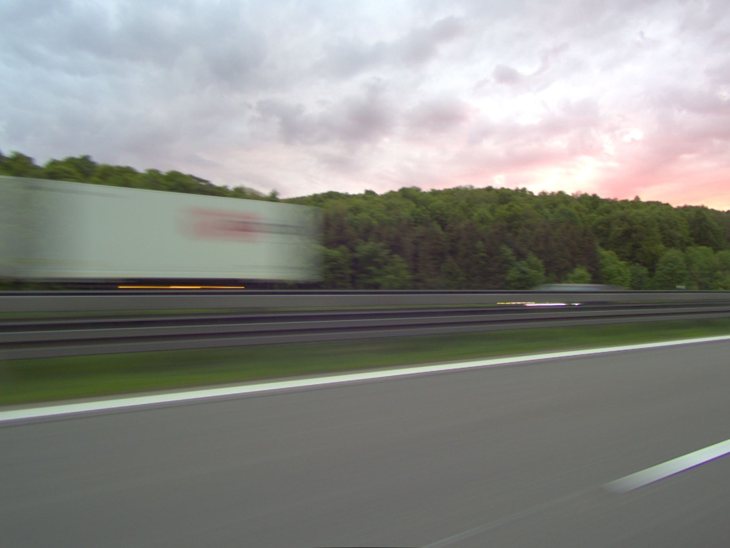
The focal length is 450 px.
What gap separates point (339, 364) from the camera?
23.5 ft

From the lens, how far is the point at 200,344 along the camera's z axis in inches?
249

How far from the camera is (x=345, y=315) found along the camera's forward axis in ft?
31.7

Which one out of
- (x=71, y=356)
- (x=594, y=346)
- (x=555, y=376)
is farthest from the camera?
(x=594, y=346)

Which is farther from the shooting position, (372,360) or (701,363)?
(701,363)

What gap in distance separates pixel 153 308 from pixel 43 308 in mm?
1240

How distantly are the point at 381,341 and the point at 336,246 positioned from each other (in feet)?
26.4

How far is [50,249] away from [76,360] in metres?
7.90

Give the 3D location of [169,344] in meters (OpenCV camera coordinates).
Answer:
(-2.66, 0.91, 6.12)

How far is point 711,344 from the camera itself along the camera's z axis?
10.8 metres

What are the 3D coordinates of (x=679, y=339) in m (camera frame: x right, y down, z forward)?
(8.14, 1.63, 11.56)

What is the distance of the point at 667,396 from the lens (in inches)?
230

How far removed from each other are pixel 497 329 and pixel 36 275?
1209 cm

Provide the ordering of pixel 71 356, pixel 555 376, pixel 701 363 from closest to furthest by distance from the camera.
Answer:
pixel 71 356, pixel 555 376, pixel 701 363

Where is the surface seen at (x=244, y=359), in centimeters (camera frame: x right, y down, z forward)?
(-177, 120, 658)

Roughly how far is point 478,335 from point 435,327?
184 centimetres

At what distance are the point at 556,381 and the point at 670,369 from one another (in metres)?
2.71

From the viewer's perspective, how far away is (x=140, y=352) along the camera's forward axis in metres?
5.92

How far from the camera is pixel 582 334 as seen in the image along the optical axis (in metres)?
11.4

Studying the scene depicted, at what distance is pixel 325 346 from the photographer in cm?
863

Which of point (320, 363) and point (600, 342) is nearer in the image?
point (320, 363)

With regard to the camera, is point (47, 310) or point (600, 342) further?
point (600, 342)

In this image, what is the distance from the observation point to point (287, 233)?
1598cm
